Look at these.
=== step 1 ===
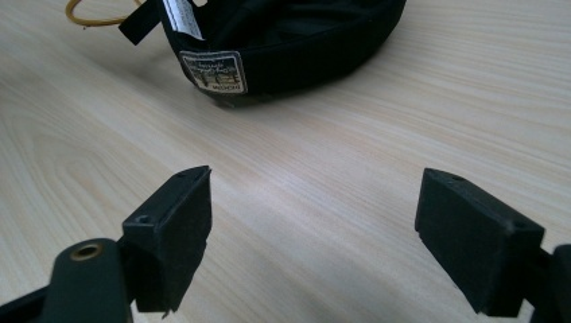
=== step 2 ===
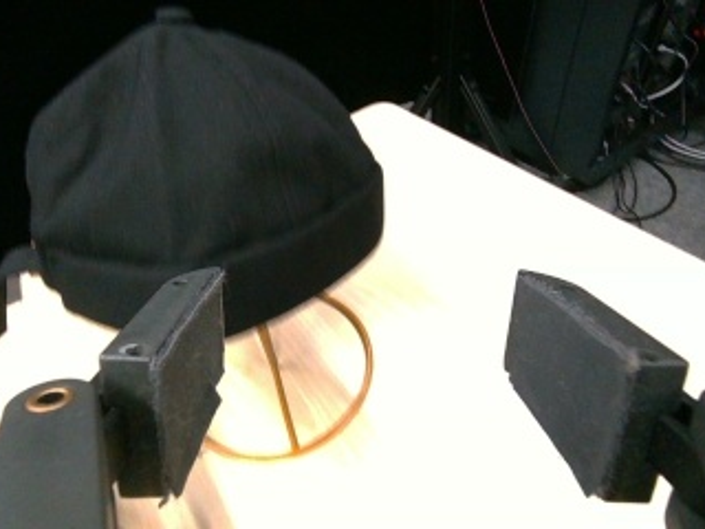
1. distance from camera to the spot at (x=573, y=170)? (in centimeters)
The image puts the spot at (x=573, y=170) at a depth of 143.6 cm.
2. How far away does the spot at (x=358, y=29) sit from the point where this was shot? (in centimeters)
The spot at (x=358, y=29) is at a depth of 130.1 cm.
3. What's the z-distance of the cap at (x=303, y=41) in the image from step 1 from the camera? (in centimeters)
Seen from the camera, the cap at (x=303, y=41) in the image from step 1 lies at a depth of 17.6 cm.
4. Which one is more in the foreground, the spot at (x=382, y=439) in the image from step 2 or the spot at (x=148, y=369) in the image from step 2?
Between the spot at (x=382, y=439) in the image from step 2 and the spot at (x=148, y=369) in the image from step 2, the one more in the foreground is the spot at (x=148, y=369) in the image from step 2.
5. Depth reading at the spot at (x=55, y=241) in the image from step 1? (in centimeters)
Relative to the camera, the spot at (x=55, y=241) in the image from step 1 sits at a depth of 15.6 cm.
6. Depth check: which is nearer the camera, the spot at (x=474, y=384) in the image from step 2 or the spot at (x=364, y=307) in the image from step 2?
Weighing the spot at (x=474, y=384) in the image from step 2 against the spot at (x=364, y=307) in the image from step 2 for camera distance, the nearer is the spot at (x=474, y=384) in the image from step 2.
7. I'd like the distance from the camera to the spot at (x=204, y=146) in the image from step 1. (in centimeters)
Looking through the camera, the spot at (x=204, y=146) in the image from step 1 is about 18.6 cm away.
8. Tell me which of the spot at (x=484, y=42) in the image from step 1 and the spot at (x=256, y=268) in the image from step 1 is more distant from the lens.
Of the two, the spot at (x=484, y=42) in the image from step 1 and the spot at (x=256, y=268) in the image from step 1, the farther is the spot at (x=484, y=42) in the image from step 1.
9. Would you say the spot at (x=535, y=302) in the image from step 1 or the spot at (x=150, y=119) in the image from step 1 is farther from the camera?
Comparing the spot at (x=150, y=119) in the image from step 1 and the spot at (x=535, y=302) in the image from step 1, the more distant object is the spot at (x=150, y=119) in the image from step 1.
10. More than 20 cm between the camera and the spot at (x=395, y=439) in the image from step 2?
yep
